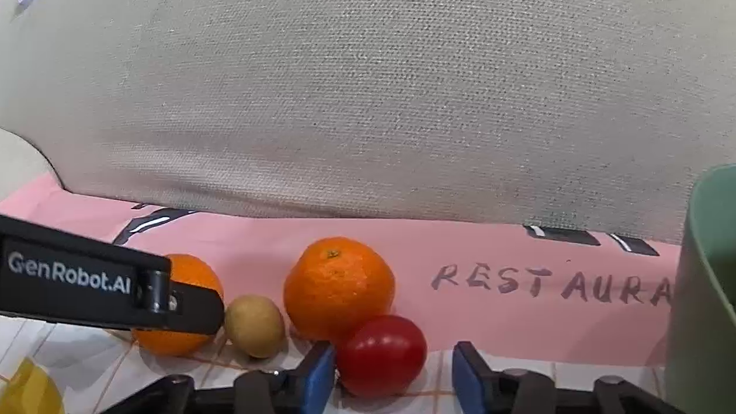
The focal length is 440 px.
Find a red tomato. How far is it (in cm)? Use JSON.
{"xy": [382, 354], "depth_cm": 15.7}
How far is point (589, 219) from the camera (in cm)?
26.5
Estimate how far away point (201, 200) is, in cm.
31.0
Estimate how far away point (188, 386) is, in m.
0.085
